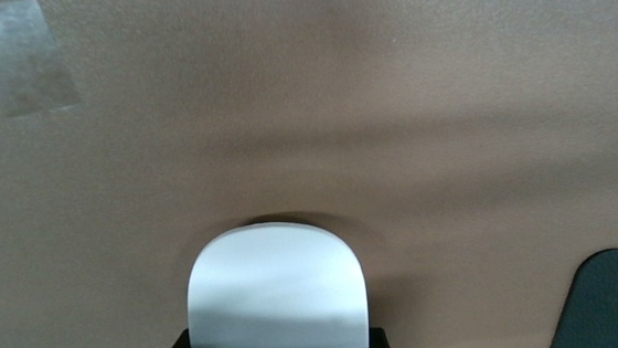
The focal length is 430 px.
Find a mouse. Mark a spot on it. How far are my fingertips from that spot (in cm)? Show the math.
Where the fingertips would meet: at (284, 347), depth: about 16.4 cm
Mouse: at (279, 314), depth: about 13.7 cm
Ahead = object depth - fingertip depth = 13.7 - 16.4 = -2.7 cm
Right of the fingertips: about 0.0 cm
Down from the fingertips: about -2.1 cm
Total distance = sqrt(ahead^2 + right^2 + down^2) = sqrt((-2.7)^2 + 0.0^2 + (-2.1)^2) = 3.4 cm
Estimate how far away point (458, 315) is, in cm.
15.7
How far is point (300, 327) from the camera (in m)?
0.138
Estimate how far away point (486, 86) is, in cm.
12.3
